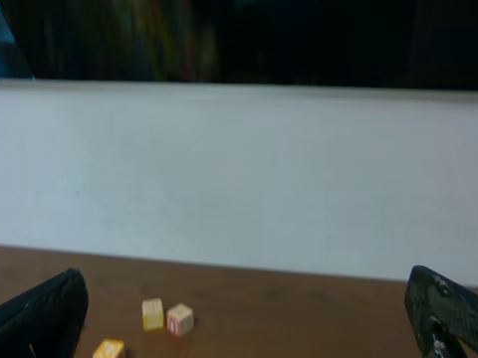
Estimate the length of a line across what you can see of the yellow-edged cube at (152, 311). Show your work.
Physical size ~ 4.3 cm
Edge pixels: (151, 300), (154, 328)
Apparent size = sqrt((154 - 151)**2 + (328 - 300)**2) = 28 px
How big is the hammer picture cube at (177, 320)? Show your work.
Physical size ~ 4.0 cm
Edge pixels: (167, 320), (193, 320)
Apparent size = 193 - 167 = 26 px
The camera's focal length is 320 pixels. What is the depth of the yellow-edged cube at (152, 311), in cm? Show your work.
Depth = focal length * physical size / apparent size = 320 * 4.3 / 28 = 49.1 cm
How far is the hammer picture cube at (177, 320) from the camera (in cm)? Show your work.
Depth = focal length * physical size / apparent size = 320 * 4.0 / 26 = 49.2 cm
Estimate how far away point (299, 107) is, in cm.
59.9
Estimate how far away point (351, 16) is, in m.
0.588
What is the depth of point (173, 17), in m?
0.624
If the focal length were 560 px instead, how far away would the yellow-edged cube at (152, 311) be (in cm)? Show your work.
Depth = focal length * physical size / apparent size = 560 * 4.3 / 28 = 86.0 cm
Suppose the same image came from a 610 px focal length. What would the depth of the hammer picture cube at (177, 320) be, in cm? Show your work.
Depth = focal length * physical size / apparent size = 610 * 4.0 / 26 = 93.8 cm
